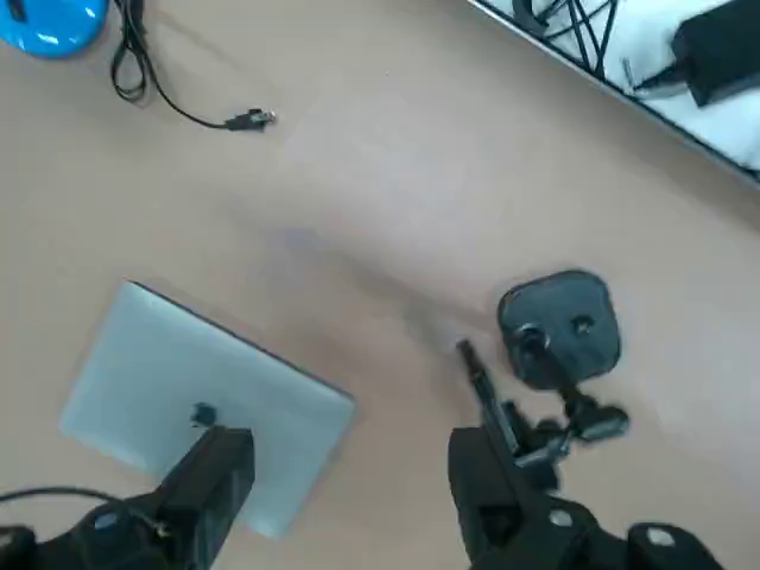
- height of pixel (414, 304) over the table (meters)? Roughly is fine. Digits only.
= 0.00
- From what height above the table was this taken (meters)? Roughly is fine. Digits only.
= 0.52
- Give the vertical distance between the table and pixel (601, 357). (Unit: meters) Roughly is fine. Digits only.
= 0.02
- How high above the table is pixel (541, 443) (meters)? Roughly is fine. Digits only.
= 0.22
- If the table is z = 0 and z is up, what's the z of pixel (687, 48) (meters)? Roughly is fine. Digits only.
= 0.03
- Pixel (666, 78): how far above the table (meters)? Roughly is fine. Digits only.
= 0.02
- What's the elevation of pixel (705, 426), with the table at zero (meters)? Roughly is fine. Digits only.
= 0.00
